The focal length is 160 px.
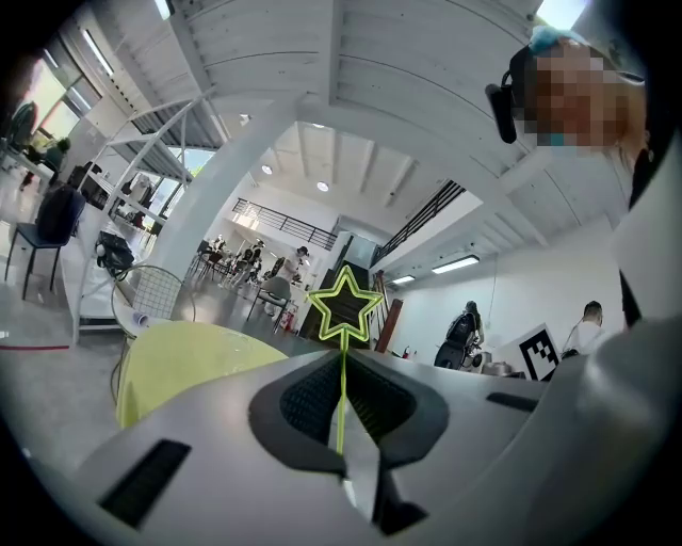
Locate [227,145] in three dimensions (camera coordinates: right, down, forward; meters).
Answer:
(-0.915, -1.018, 0.930)

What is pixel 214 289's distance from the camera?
2774mm

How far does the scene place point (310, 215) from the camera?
22.659 ft

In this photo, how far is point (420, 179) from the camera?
5.118m

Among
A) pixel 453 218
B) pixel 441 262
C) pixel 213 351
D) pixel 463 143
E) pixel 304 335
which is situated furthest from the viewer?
pixel 441 262

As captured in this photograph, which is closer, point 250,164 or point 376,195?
point 250,164

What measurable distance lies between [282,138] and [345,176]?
308.9cm

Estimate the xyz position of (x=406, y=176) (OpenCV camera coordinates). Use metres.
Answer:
(2.431, -3.588, 5.278)

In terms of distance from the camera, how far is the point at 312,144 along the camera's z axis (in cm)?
522.2

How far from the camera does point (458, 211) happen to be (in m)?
1.797

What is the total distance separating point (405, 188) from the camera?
5817 mm

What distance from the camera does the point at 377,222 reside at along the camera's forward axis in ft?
23.334

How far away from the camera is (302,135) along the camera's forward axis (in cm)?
494.4

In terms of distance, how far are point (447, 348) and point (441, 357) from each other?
0.455 ft

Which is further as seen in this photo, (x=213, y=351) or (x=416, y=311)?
(x=416, y=311)

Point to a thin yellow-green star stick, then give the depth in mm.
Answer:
(343, 306), 3920 mm

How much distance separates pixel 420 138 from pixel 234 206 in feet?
25.447

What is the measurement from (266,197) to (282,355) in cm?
787.4
